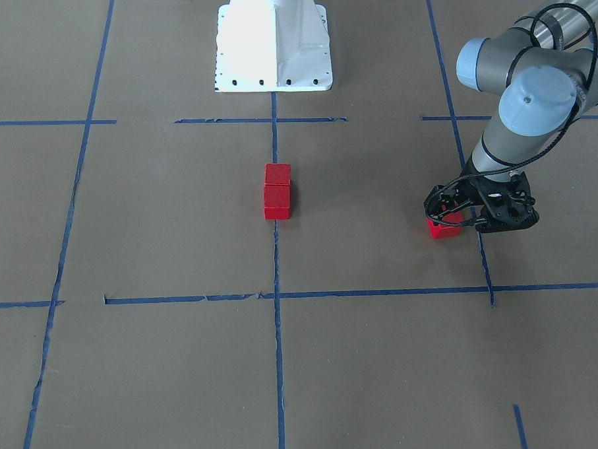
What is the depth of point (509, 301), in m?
0.85
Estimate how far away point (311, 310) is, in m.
0.82
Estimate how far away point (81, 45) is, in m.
1.06
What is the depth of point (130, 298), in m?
0.82
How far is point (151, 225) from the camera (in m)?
0.88
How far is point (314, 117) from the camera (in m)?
1.01
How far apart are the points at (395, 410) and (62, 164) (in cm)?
79.8
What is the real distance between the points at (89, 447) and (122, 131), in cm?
61.2
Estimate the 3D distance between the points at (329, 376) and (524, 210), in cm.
41.0
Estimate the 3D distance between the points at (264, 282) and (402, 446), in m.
0.36
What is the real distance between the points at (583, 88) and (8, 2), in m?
1.25
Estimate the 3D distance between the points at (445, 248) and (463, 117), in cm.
33.3
